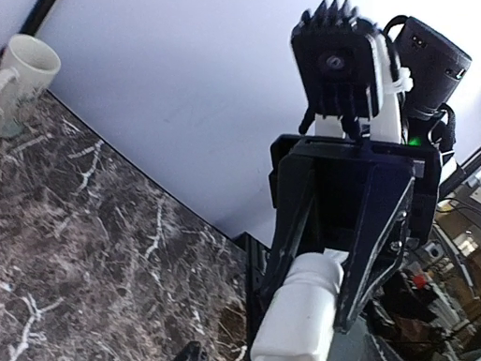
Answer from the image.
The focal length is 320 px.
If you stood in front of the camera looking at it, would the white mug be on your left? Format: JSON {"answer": "no"}
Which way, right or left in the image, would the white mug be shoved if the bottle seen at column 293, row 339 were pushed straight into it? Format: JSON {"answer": "left"}
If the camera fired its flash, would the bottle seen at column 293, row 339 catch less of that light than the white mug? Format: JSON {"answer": "no"}
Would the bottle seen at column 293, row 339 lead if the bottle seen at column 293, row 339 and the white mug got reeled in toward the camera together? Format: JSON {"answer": "yes"}
